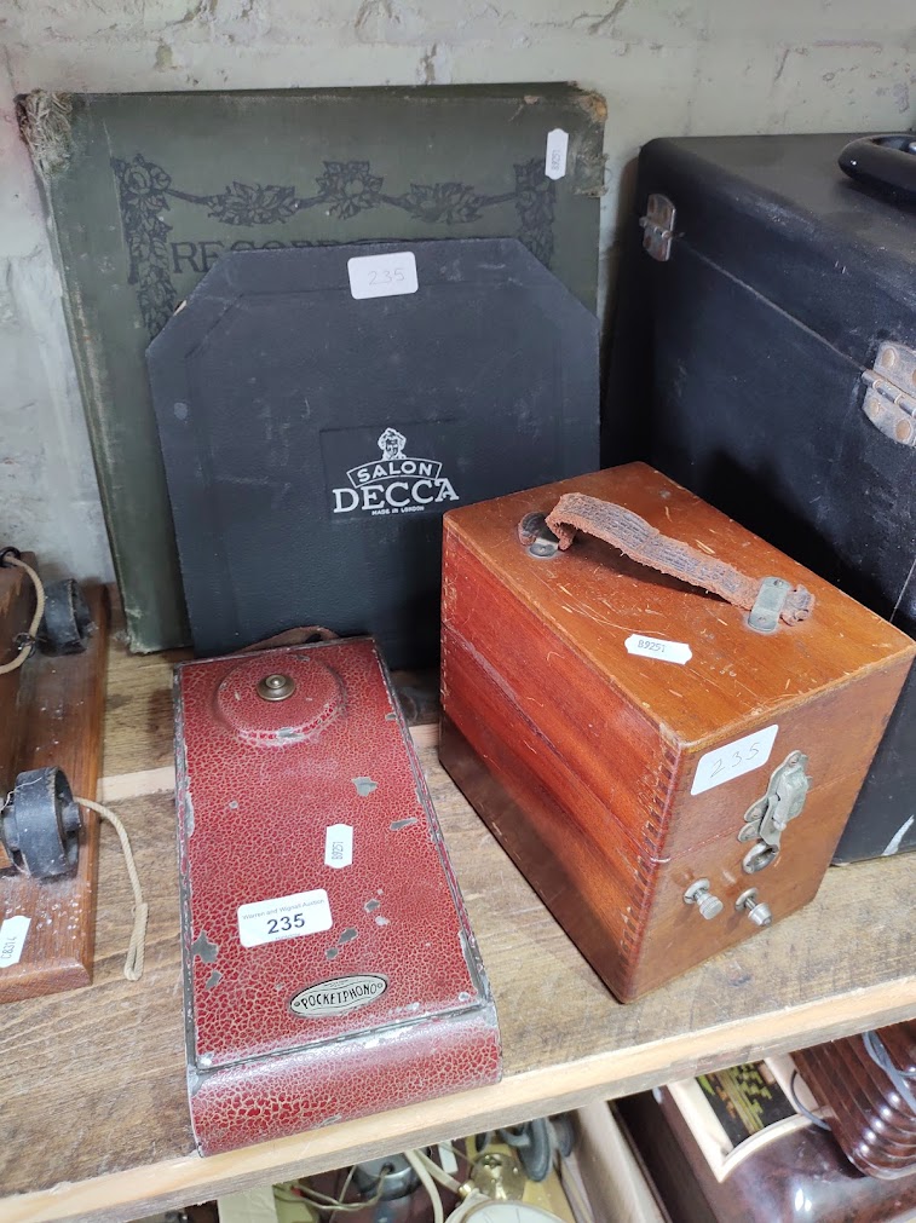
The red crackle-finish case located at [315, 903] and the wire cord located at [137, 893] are 0.110 meters apart.
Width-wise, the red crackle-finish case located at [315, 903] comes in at 0.134 meters.
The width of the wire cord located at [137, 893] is 0.004 meters.
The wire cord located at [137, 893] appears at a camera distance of 0.763 meters.
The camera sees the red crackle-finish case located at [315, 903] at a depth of 0.714 meters.
